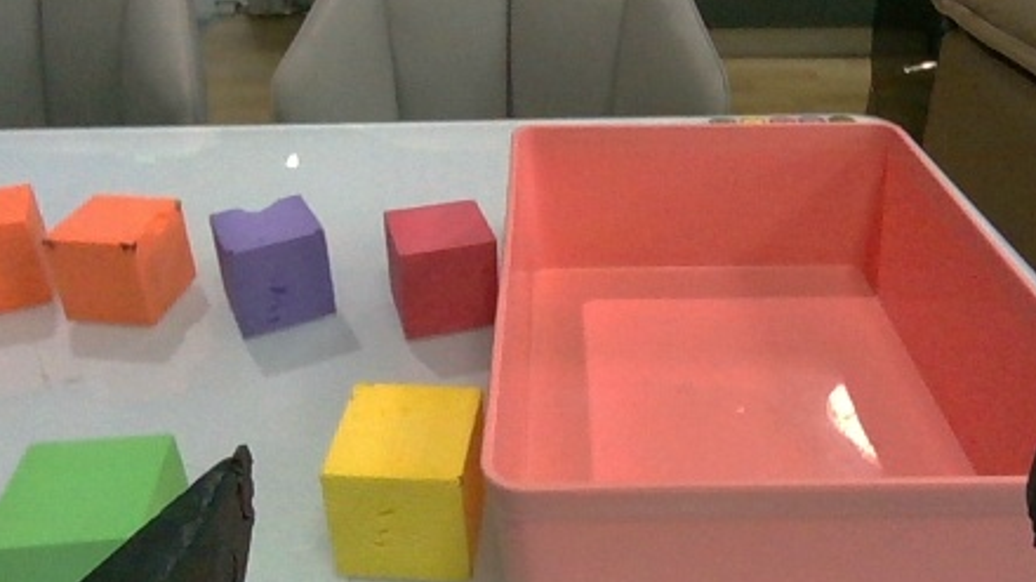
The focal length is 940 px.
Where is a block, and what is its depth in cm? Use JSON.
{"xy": [401, 477], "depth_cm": 38.0}
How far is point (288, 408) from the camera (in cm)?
52.1
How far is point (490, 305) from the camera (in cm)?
57.4
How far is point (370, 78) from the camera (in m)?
1.04
